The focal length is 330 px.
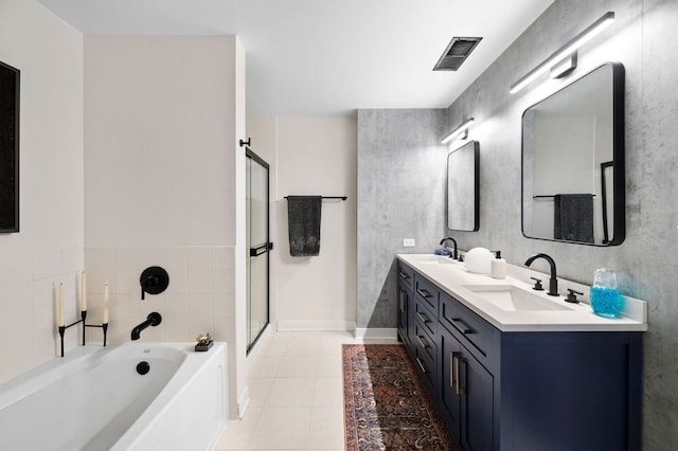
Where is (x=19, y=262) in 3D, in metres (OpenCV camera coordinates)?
(-1.59, 0.18, 1.63)

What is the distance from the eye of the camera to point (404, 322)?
309 cm

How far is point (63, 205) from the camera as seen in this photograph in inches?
75.4

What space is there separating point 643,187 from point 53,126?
2.88 metres

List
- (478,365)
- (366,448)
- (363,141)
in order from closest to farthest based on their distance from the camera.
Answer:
(478,365), (366,448), (363,141)

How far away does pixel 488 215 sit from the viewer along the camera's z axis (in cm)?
257

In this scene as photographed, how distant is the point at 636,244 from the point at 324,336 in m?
2.86

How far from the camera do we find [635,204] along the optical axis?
1.31 meters

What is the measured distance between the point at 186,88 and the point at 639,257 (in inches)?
98.2

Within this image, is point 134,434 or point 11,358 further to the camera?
point 11,358

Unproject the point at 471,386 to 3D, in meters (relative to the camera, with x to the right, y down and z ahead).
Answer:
(0.62, 0.75, 1.52)

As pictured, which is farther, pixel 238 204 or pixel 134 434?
pixel 238 204

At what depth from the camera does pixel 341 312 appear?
3.75 metres

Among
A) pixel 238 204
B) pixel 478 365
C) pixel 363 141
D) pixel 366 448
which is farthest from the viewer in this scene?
pixel 363 141

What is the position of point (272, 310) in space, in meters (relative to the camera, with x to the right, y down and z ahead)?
(-0.75, 0.97, 3.72)

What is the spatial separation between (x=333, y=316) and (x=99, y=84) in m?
2.94

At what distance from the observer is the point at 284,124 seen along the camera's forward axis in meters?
3.71

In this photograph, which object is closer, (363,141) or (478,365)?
(478,365)

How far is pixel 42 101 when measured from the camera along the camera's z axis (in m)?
1.78

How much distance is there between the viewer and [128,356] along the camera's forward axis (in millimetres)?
1927

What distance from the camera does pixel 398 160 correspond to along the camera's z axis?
346cm

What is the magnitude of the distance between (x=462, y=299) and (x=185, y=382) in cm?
138

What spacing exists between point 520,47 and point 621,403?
6.55 ft
